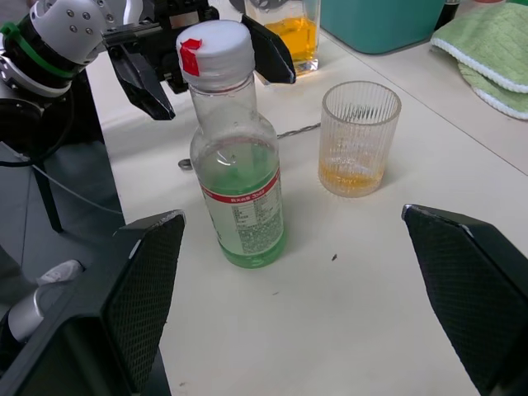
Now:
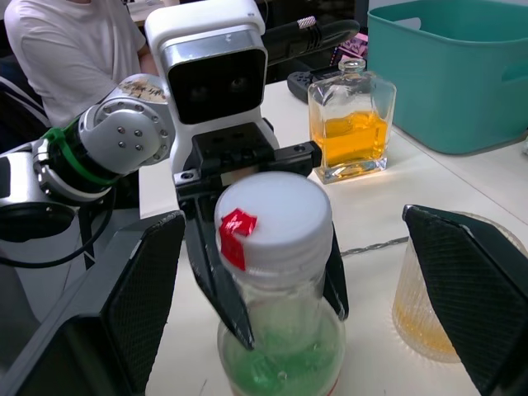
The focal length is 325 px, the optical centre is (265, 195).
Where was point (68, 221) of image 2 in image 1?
[36, 118]
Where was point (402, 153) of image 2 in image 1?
[331, 55]
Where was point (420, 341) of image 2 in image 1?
[336, 185]
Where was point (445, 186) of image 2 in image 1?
[365, 80]
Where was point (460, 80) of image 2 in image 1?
out of view
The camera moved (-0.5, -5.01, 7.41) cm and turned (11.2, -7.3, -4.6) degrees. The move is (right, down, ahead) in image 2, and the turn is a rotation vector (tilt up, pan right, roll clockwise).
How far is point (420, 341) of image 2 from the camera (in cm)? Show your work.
Match in image 1: (336, 185)
Lens distortion: small
Corrected for the turn = (336, 185) rotated by (-11.2, 7.3, 4.6) degrees = (380, 258)
Shift in y = 258 − 341 = -83 px
Pixels from centre = 258 − 195 = 63 px
Depth = (focal length × move down − pixels from centre × move ahead) ÷ shift = (325 × (-5.01) − 63 × 7.41) ÷ (-83) = (-1628.25 − 466.83) ÷ (-83) = -2095.08 ÷ (-83) = 25.2 cm
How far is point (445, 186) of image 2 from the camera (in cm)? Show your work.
Match in image 1: (365, 80)
Lens distortion: small
Corrected for the turn = (365, 80) rotated by (-11.2, 7.3, 4.6) degrees = (413, 154)
Shift in x = 413 − 445 = -32 px
Pixels from centre = 413 − 265 = 148 px
Depth = (focal length × move right − pixels from centre × move ahead) ÷ shift = (325 × (-0.5) − 148 × 7.41) ÷ (-32) = (-162.5 − 1096.68) ÷ (-32) = -1259.18 ÷ (-32) = 39.3 cm
